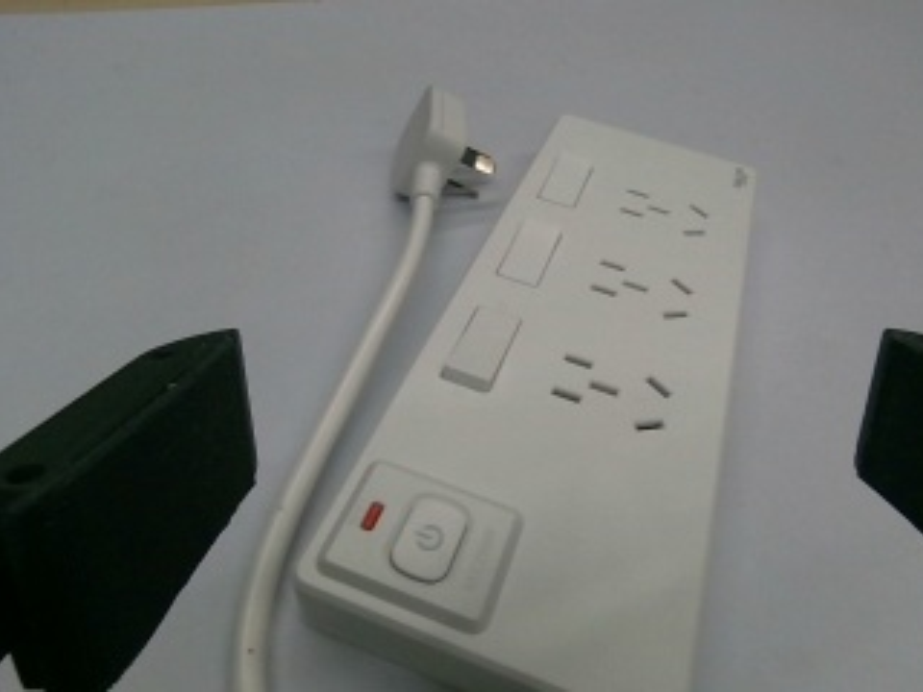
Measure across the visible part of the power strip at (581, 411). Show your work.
True size: about 8.6 cm
Edge pixels: (401, 387), (721, 430)
Apparent size = sqrt((721 - 401)^2 + (430 - 387)^2) = 323 px
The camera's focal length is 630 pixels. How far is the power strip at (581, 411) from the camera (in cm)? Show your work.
Depth = focal length * true size / apparent size = 630 * 8.6 / 323 = 16.8 cm
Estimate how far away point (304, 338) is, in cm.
20.2
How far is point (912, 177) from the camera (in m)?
0.31
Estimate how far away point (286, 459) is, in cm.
17.5
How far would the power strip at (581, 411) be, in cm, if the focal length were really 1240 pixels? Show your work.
Depth = focal length * true size / apparent size = 1240 * 8.6 / 323 = 33.0 cm
